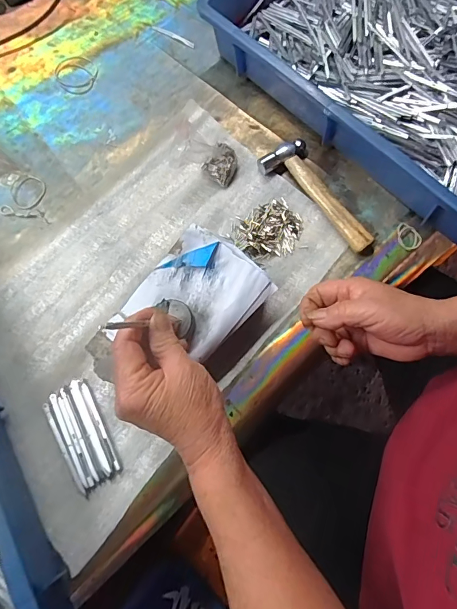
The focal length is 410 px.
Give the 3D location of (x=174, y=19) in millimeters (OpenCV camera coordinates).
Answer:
(-73, -401, 522)

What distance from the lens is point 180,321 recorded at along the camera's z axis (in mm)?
368

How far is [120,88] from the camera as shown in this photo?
50.6cm

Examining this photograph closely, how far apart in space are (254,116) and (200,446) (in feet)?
1.25

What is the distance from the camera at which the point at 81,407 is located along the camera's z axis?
41.5 centimetres

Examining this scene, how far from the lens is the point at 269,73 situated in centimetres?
43.2

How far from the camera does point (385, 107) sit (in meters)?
0.42

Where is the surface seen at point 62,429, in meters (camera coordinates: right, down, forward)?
(-0.149, 0.106, 0.411)

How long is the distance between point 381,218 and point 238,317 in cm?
20.1

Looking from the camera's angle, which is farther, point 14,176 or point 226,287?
point 14,176

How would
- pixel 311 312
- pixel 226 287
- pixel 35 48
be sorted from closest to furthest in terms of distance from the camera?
1. pixel 311 312
2. pixel 226 287
3. pixel 35 48

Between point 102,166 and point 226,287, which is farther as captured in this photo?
point 102,166

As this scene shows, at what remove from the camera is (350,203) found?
17.52 inches

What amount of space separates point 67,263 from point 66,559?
26.2 cm

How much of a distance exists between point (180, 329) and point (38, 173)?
28.1 cm

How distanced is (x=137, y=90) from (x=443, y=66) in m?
0.37

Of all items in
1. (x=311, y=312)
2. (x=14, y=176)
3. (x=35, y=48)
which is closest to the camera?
(x=311, y=312)

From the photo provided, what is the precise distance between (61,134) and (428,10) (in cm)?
48.2

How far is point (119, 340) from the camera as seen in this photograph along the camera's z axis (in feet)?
1.00

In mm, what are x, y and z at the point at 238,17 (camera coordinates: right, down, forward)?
(14, -372, 475)

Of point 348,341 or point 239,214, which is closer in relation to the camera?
point 348,341

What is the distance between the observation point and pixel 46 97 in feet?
1.68

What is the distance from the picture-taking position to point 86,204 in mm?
463
